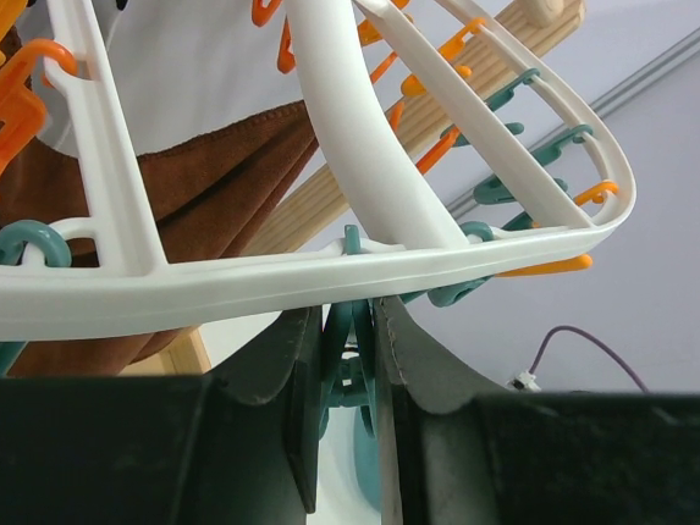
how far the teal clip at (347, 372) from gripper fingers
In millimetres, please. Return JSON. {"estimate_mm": 31}
